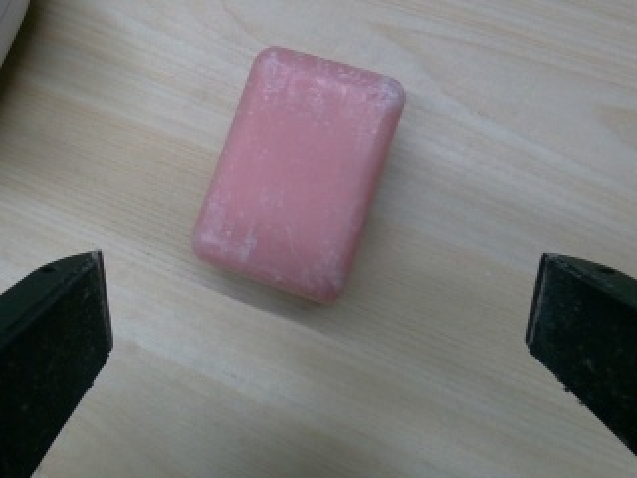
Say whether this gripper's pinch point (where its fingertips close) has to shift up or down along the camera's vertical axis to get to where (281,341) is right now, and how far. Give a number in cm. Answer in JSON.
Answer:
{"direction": "down", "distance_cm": 3.3}

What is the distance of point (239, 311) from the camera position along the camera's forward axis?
166 millimetres

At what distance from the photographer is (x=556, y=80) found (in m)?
0.169

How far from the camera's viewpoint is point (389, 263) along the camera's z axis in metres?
0.166

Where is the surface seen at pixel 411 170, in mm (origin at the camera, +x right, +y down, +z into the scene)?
(35, -26, 168)

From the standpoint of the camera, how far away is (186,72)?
6.84 inches

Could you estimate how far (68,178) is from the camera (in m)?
0.172

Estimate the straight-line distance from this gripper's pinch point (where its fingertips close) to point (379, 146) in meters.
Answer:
0.051

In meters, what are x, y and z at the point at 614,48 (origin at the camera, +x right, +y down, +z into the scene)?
(0.108, -0.070, 0.169)

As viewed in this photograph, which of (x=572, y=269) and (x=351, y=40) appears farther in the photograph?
(x=351, y=40)

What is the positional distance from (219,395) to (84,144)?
117 millimetres

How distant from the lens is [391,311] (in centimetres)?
16.4

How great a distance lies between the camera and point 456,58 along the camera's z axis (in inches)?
6.71

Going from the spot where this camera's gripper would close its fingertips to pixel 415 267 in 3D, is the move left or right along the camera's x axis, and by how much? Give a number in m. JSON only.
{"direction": "right", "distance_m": 0.037}

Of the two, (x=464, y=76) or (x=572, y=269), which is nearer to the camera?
(x=572, y=269)

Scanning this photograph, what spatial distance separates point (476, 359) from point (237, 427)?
0.302 feet

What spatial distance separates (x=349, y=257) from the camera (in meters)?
0.140

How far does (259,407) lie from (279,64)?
0.124 metres

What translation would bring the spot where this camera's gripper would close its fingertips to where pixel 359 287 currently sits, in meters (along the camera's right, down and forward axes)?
(0.016, 0.012, 0.053)

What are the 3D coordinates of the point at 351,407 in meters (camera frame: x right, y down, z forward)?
(0.012, 0.062, 0.162)

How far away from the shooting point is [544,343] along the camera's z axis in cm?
9.4

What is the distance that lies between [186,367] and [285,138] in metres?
0.095

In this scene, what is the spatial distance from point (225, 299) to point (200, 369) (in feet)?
0.095

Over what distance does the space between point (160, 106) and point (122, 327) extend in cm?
9.1

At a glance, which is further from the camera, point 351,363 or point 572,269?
point 351,363
